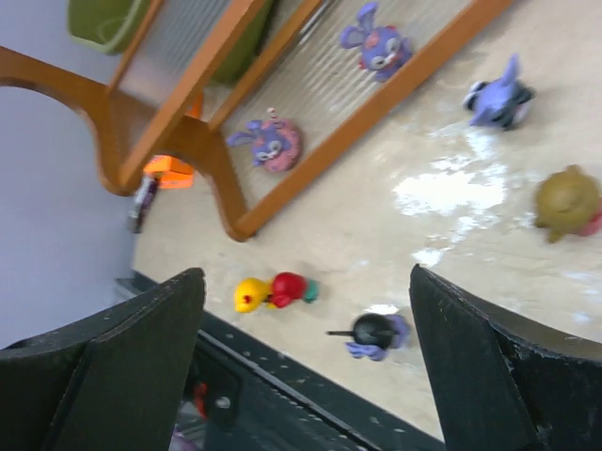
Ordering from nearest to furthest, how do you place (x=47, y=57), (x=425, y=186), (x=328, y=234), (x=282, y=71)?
(x=425, y=186) → (x=328, y=234) → (x=282, y=71) → (x=47, y=57)

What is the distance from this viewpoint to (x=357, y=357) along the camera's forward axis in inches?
11.74

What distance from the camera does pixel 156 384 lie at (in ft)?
0.34

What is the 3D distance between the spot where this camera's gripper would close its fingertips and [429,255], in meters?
0.19

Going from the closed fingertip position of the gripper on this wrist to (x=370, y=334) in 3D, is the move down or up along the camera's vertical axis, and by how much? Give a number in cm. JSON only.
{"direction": "down", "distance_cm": 6.3}

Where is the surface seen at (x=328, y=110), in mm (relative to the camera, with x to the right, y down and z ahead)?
(22, -130, 398)

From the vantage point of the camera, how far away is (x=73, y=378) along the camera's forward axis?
0.07 metres

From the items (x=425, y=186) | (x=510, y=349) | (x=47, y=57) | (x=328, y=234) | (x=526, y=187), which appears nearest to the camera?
(x=510, y=349)

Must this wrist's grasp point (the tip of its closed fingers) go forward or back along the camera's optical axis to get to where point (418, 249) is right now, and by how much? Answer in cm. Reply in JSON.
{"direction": "forward", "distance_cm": 16.9}

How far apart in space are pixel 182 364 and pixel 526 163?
0.27 metres

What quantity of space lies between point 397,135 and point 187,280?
0.27 metres

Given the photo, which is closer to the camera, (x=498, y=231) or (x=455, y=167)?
(x=498, y=231)

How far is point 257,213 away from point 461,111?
233 mm

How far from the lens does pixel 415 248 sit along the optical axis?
12.62 inches

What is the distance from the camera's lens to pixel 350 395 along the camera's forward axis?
349 mm

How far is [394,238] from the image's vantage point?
33.4cm

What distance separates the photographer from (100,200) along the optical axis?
2.150ft

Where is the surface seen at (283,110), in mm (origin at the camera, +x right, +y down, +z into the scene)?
(-30, -144, 441)

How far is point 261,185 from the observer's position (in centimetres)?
46.0

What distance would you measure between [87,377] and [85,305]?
2.319 feet

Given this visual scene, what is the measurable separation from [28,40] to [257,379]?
0.59 m

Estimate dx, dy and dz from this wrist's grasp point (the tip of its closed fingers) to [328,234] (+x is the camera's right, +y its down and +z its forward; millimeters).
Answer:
(22, -15, 235)

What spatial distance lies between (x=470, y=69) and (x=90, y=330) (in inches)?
12.86

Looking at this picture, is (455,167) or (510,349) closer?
(510,349)

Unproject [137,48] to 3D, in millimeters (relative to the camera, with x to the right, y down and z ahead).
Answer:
(-172, -185, 369)

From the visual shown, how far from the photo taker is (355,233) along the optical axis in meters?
0.36

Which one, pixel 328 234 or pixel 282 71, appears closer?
pixel 328 234
